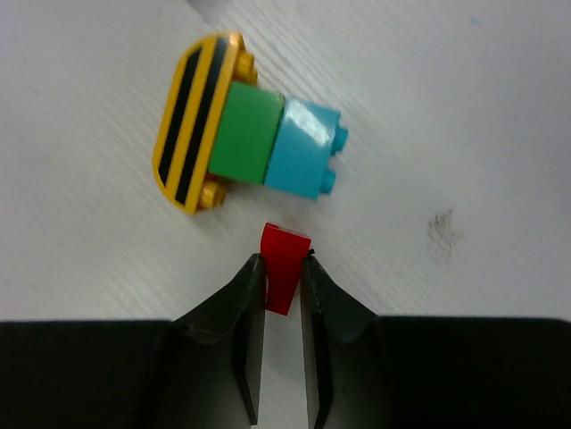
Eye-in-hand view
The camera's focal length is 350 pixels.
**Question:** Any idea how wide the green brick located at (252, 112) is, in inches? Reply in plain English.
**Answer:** Width-wise, the green brick located at (252, 112) comes in at 0.7 inches.

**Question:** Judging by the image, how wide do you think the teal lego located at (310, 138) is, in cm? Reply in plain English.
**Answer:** To grasp the teal lego located at (310, 138), the gripper must open about 1.9 centimetres.

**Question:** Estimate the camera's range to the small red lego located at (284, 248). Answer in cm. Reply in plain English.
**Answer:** From where the picture was taken, the small red lego located at (284, 248) is about 13.8 centimetres away.

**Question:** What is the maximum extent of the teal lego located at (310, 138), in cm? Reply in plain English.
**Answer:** The estimate for the length of the teal lego located at (310, 138) is 3.0 centimetres.

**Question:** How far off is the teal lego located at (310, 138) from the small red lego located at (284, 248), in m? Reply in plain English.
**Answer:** A string stretched from the small red lego located at (284, 248) to the teal lego located at (310, 138) would measure 0.044 metres.

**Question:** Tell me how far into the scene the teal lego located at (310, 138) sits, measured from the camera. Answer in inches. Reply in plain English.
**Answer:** The teal lego located at (310, 138) is at a depth of 4.6 inches.

